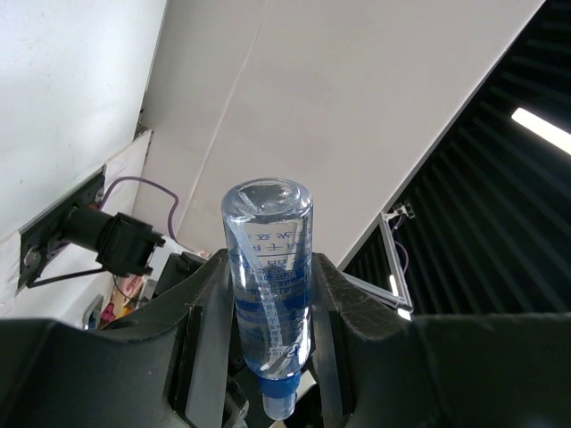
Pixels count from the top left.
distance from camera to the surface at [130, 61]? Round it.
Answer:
It's roughly 0.52 metres from the lens.
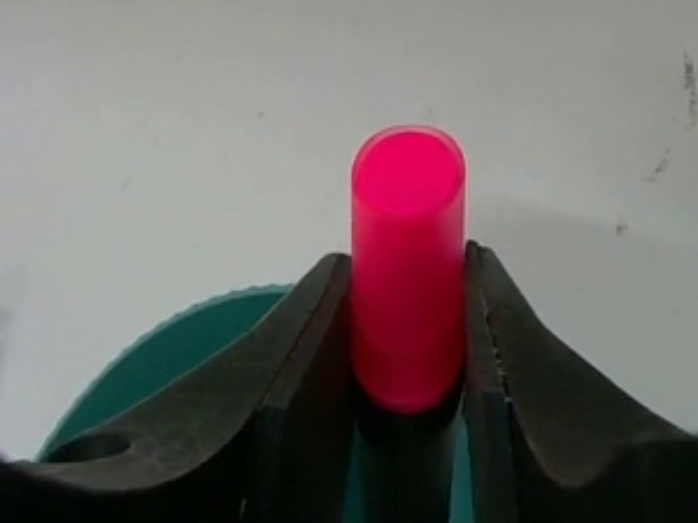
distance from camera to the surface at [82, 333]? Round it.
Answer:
It's roughly 0.40 metres from the lens.
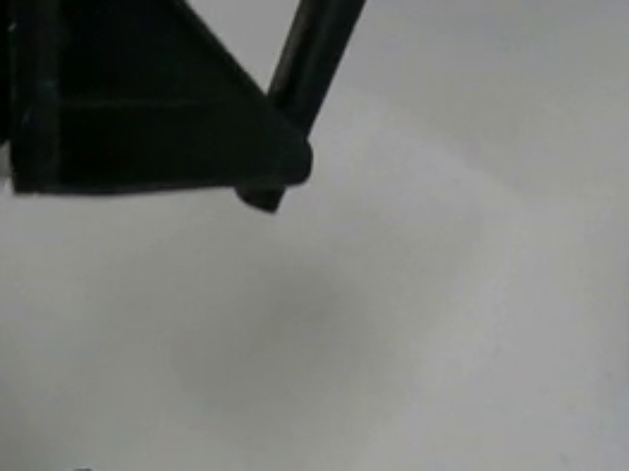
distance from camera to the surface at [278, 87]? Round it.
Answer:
It's roughly 0.29 metres from the lens.
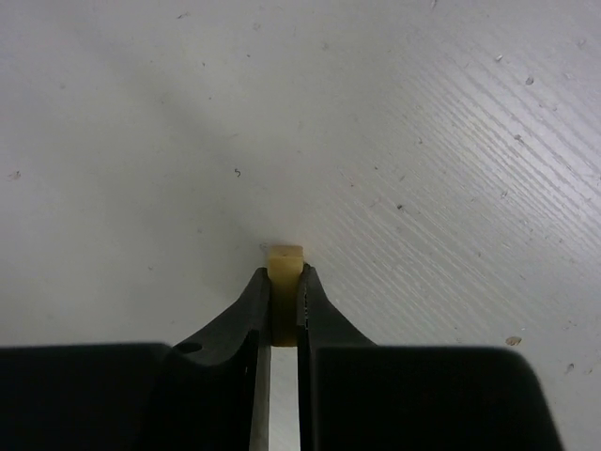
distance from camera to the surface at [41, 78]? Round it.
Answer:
It's roughly 0.15 metres from the lens.
